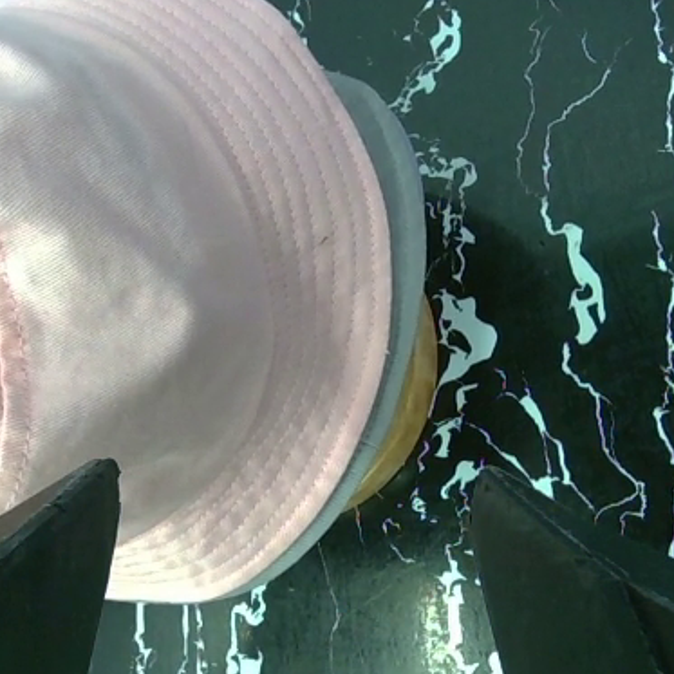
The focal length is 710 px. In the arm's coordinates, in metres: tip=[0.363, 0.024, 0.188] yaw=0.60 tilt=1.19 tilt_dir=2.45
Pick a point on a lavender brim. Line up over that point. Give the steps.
Lavender brim: pixel (335, 291)
Where the gripper would land: (533, 518)
Offset right in the image ≈ -0.027 m
Offset up in the image ≈ 0.069 m
Image right, in the arm's axes = (cos(yaw), sin(yaw)) = (cos(0.60), sin(0.60)) = (0.825, 0.565)
Image up, in the arm's axes = (-sin(yaw), cos(yaw)) = (-0.565, 0.825)
Move = offset right × image right + offset up × image up = -0.027 × (0.825, 0.565) + 0.069 × (-0.565, 0.825) = (-0.061, 0.042) m
Target = tip + move = (0.363, 0.024) + (-0.061, 0.042) = (0.302, 0.066) m
Distance to move = √((-0.061)² + 0.042²) = 0.074 m
Lined up to begin with (within 0.02 m)? 0.074 ≥ 0.02, so no
